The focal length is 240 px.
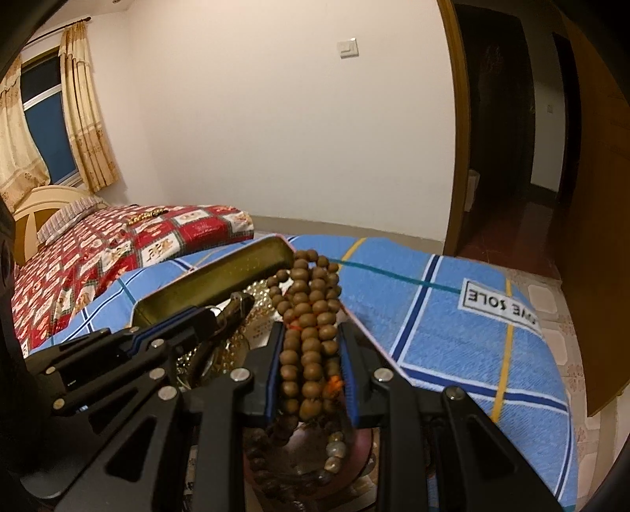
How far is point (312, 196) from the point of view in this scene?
1.284 m

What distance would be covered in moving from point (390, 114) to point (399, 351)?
1029 mm

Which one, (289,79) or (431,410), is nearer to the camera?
(431,410)

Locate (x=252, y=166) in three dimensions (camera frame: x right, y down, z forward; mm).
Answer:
(-332, -616, 1328)

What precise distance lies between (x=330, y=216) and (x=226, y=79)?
1.027 metres

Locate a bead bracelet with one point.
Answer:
(335, 449)

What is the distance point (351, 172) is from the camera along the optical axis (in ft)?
3.589

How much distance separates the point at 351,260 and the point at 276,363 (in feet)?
0.476

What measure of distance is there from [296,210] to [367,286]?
126.5 cm

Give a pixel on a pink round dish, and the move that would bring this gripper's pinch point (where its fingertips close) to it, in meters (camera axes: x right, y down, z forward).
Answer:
[366, 441], offset (0.030, 0.055, -0.028)

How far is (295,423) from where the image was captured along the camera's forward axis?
8.4 cm

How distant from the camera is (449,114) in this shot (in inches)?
27.56

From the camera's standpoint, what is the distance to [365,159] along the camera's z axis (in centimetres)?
101.7

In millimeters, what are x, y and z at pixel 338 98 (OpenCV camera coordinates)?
(138, -762, 880)

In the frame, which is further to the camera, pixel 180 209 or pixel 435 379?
pixel 180 209

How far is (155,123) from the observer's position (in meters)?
1.420

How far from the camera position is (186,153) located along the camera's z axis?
148.9 cm

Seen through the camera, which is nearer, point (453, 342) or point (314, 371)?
point (314, 371)

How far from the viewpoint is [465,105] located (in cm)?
63.9
